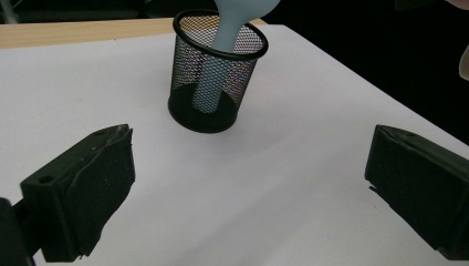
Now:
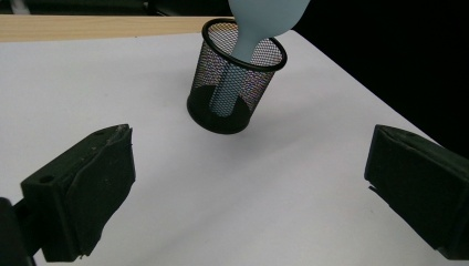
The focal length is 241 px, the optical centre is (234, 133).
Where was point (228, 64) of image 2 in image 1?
[204, 55]
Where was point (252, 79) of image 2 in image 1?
[235, 70]
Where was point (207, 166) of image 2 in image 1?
[192, 169]
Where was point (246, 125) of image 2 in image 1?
[233, 122]
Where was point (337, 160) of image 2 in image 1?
[336, 152]
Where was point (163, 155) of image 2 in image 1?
[142, 160]
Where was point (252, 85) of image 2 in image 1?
[236, 77]
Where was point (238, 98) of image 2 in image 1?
[222, 91]
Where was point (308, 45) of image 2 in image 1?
[298, 38]
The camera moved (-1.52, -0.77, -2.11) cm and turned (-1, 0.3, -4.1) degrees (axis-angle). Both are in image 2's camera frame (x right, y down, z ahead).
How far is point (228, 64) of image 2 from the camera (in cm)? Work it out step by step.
In image 1: (204, 55)
Lens distortion: small
Corrected for the turn = (204, 55) rotated by (1, -0.3, 4.1) degrees = (208, 48)
Parallax in x = 208 - 228 = -20 px
Pixels from centre = 208 - 234 = -26 px
Depth = (focal length * move right - pixels from centre * move ahead) / parallax = (241 * (-1.52) - (-26) * (-2.11)) / (-20) = (-366.32 - 54.86) / (-20) = -421.18 / (-20) = 21.1 cm
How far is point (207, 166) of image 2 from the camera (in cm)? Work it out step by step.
In image 1: (192, 169)
Lens distortion: small
Corrected for the turn = (192, 169) rotated by (1, -0.3, 4.1) degrees = (188, 162)
Parallax in x = 188 - 207 = -19 px
Pixels from centre = 188 - 234 = -46 px
Depth = (focal length * move right - pixels from centre * move ahead) / parallax = (241 * (-1.52) - (-46) * (-2.11)) / (-19) = (-366.32 - 97.06) / (-19) = -463.38 / (-19) = 24.4 cm
